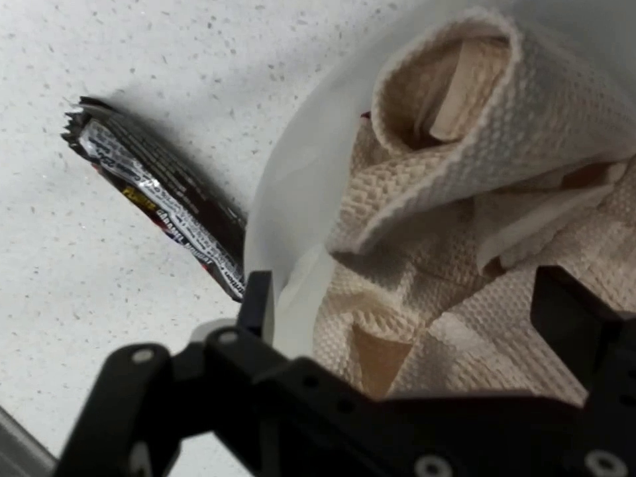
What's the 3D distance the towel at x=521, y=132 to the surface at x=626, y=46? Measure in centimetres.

12.3 cm

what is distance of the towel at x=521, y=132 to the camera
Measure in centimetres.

13.0 cm

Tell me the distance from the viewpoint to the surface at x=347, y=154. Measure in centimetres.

21.5 cm

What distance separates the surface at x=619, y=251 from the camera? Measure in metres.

0.190 m

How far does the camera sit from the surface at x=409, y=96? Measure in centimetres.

17.9 cm

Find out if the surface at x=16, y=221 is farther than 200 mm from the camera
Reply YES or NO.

YES

